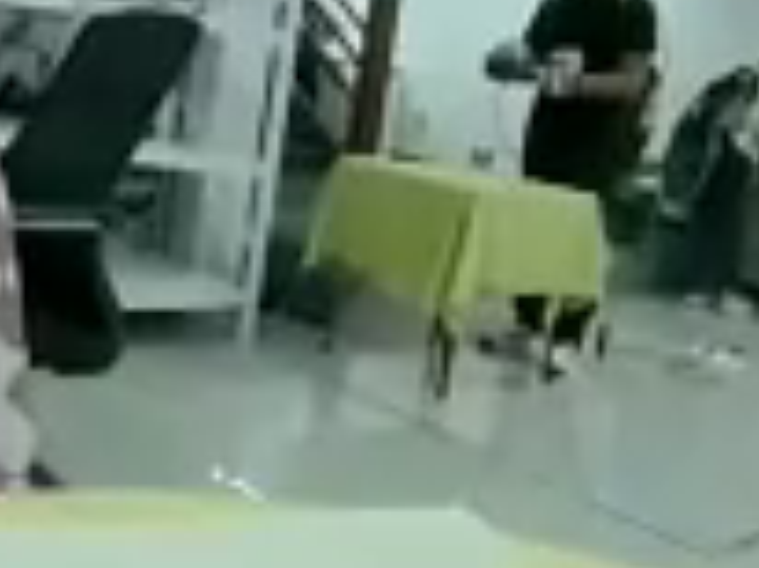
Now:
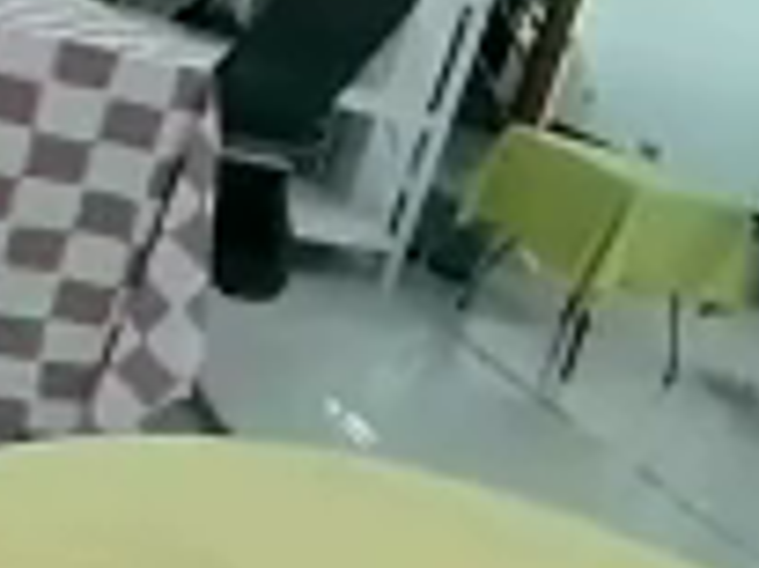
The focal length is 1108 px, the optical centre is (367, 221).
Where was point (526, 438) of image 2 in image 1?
[408, 464]
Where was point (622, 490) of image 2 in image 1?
[515, 495]
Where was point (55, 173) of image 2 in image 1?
out of view
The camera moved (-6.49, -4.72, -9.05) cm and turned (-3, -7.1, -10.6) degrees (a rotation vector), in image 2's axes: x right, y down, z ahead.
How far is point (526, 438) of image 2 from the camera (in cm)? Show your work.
In image 1: (408, 464)
Lens distortion: small
Without the rotation = (408, 464) rotated by (3, 7.1, 10.6) degrees = (505, 422)
Shift in x = 505 - 526 = -21 px
Pixels from centre = 505 - 367 = 138 px
Depth = (focal length × move right - pixels from centre × move ahead) / shift = (1108 × (-6.49) - 138 × (-9.05)) / (-21) = (-7190.92 - (-1248.9)) / (-21) = -5942.02 / (-21) = 283.0 cm
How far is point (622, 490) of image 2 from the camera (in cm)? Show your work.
In image 1: (515, 495)
Lens distortion: too large to triangulate
Depth by eye ≈ 264.7 cm
